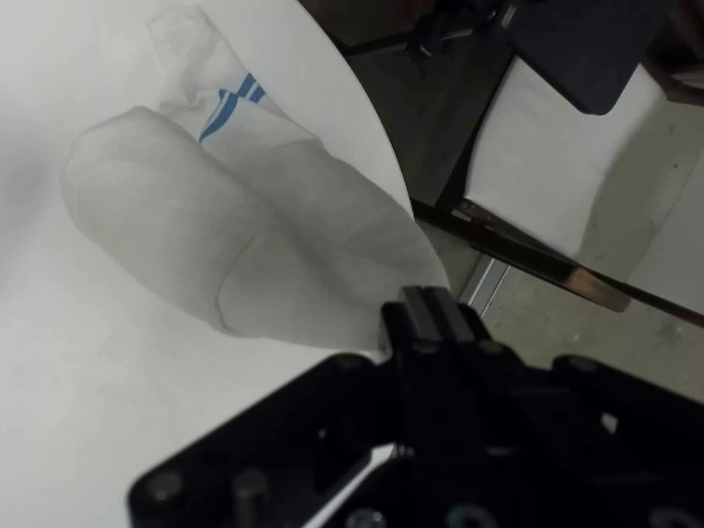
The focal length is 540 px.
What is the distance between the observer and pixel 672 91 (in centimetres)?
113.8

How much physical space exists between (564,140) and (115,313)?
89.0 cm

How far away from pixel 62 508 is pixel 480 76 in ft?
4.010

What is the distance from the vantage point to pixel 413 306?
157mm

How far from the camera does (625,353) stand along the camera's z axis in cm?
184.7

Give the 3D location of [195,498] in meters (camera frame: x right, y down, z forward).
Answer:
(-0.024, 0.037, 0.083)

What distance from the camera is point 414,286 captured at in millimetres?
171

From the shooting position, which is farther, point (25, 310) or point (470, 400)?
point (25, 310)

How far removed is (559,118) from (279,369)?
0.767 meters

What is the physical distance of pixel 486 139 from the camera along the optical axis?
0.945 meters

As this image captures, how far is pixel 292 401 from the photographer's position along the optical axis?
108 mm

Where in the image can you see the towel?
[169, 212]

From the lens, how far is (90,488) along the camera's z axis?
0.505 metres

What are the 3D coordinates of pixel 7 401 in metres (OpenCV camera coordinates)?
(-0.299, 0.120, 0.453)

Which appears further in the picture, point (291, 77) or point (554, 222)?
point (554, 222)

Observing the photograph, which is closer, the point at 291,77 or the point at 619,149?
the point at 291,77

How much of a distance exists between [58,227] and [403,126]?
966mm

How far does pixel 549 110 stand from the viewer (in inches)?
39.86
